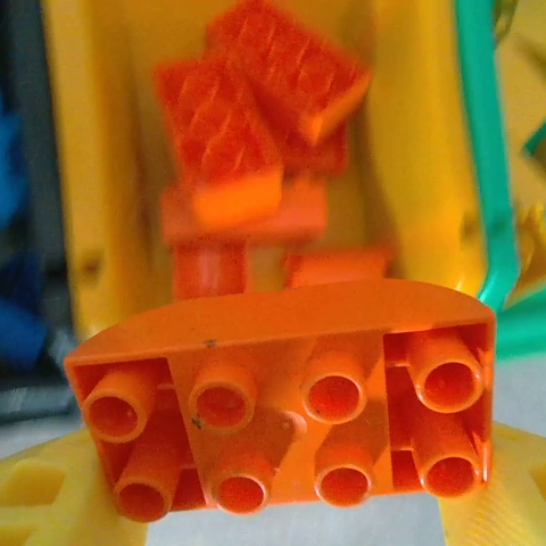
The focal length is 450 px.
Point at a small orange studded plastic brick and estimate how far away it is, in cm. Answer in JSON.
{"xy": [225, 152], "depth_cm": 15.2}
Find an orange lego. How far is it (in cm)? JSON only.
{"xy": [233, 410], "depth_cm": 6.8}
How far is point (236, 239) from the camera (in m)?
0.173
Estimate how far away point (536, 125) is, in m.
0.192
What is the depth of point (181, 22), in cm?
19.5
